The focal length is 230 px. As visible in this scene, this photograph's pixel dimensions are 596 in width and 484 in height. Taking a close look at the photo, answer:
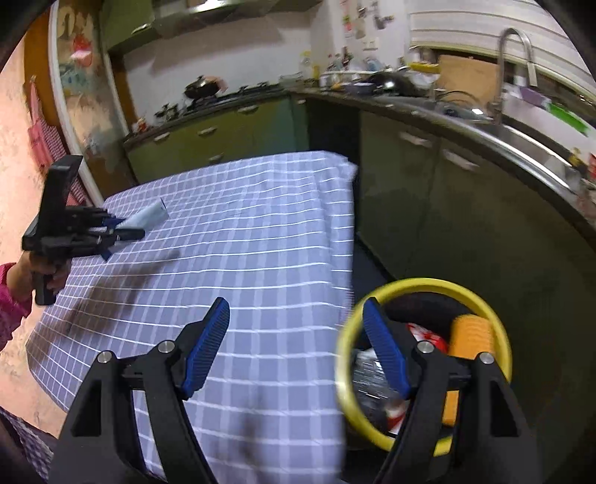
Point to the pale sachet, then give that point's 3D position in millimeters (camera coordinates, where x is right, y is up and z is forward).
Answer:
(149, 218), at (-211, 37, 283)

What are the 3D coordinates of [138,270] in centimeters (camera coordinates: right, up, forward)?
(-25.1, -4.3, 30.5)

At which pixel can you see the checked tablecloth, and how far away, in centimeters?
(242,242), 31.9 centimeters

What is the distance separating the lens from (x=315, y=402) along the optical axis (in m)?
0.158

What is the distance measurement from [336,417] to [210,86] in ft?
6.190

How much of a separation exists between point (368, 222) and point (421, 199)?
0.426 m

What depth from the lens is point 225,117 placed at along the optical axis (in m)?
1.372

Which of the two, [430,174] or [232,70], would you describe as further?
[232,70]

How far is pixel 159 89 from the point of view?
4.591 feet

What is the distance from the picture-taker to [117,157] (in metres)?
1.136

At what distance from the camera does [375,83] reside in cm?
86.5

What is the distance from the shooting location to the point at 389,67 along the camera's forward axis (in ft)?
3.247

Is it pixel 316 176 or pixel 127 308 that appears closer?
pixel 127 308

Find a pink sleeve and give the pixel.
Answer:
(11, 302)

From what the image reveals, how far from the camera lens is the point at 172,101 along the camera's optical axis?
4.970 feet

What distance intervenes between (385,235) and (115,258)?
3.156ft

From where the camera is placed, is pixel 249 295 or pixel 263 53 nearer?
pixel 249 295

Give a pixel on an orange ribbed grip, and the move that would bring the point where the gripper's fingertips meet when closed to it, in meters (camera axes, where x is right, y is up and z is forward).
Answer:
[469, 335], offset (0.215, -0.077, 0.076)

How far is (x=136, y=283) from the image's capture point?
0.932ft

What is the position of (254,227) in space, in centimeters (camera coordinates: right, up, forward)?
(-6.0, 2.5, 34.0)

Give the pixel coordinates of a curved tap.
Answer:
(500,61)

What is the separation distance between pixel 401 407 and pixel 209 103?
1921 mm

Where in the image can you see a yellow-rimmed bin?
(495, 320)
